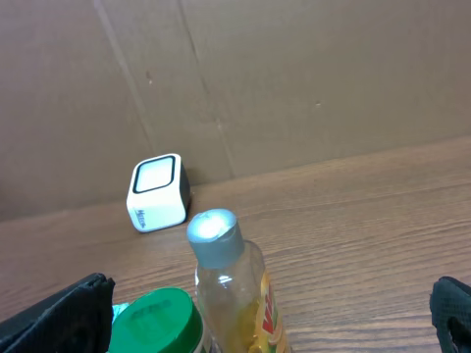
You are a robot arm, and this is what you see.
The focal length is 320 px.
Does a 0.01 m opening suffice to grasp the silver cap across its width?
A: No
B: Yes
A
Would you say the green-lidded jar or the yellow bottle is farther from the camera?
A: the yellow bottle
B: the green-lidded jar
B
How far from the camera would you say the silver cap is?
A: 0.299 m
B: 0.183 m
B
